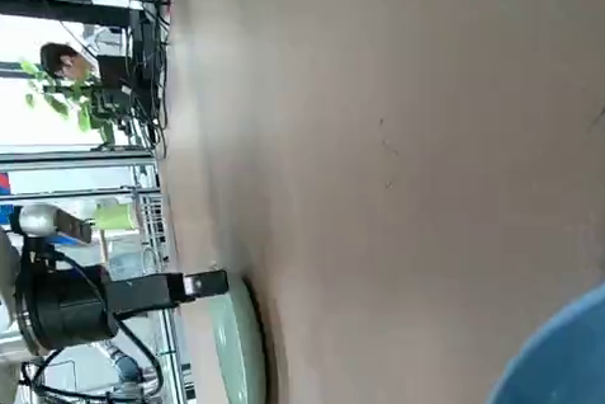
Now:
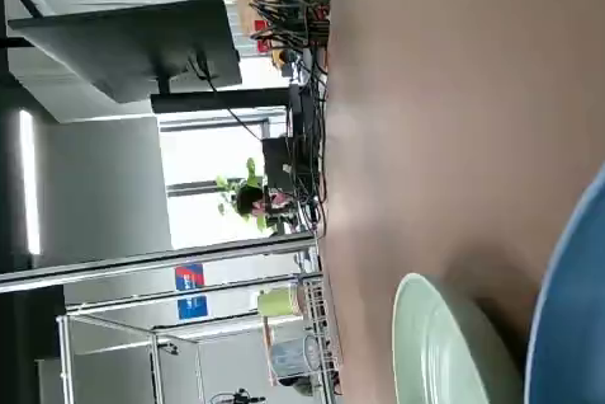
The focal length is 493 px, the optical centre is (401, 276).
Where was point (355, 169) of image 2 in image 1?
[193, 120]
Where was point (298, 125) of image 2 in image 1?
[138, 52]
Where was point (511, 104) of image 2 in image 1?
[265, 144]
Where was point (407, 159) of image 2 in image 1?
[226, 138]
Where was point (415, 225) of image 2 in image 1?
[230, 180]
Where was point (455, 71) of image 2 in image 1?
[247, 110]
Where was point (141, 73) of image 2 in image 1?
out of view
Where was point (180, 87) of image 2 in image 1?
out of view
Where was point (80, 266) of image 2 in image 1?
out of view
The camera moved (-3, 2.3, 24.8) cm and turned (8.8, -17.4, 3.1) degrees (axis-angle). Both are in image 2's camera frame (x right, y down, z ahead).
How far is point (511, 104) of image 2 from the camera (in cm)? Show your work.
Match in image 1: (265, 144)
Lens distortion: small
With the camera's turn undone = (265, 144) rotated by (-8.8, 17.4, -3.1) degrees = (415, 229)
Shift in y = 229 - 104 = 125 px
Pixels from centre = 229 - 276 = -47 px
Depth = (focal length × move down - pixels from centre × move ahead) / shift = (493 × 2.3 - (-47) × 24.8) / 125 = (1133.9 - (-1165.6)) / 125 = 2299.5 / 125 = 18.4 cm
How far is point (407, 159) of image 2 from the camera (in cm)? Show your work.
Match in image 1: (226, 138)
Lens distortion: small
With the camera's turn undone = (226, 138) rotated by (-8.8, 17.4, -3.1) degrees = (381, 228)
Shift in y = 228 - 159 = 69 px
Pixels from centre = 228 - 276 = -48 px
Depth = (focal length × move down - pixels from centre × move ahead) / shift = (493 × 2.3 - (-48) × 24.8) / 69 = (1133.9 - (-1190.4)) / 69 = 2324.3 / 69 = 33.7 cm
